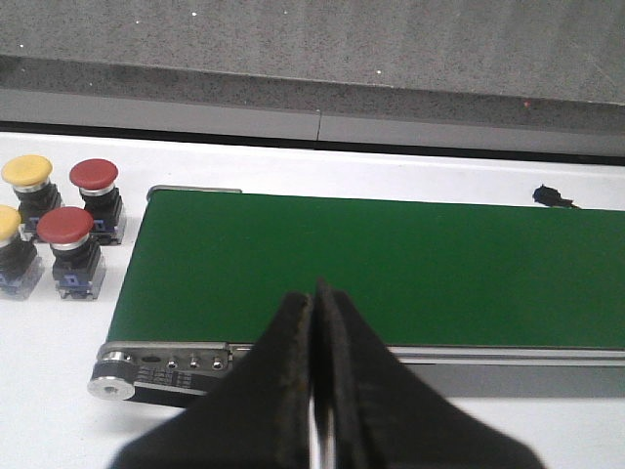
Operator: Is the red button at pixel 92,175 closest to the right or left edge of the photo?
Robot: left
Operator: A card covers exactly one half of the image, right or left. Which half must it be if the yellow button at pixel 29,170 is hidden?
Robot: left
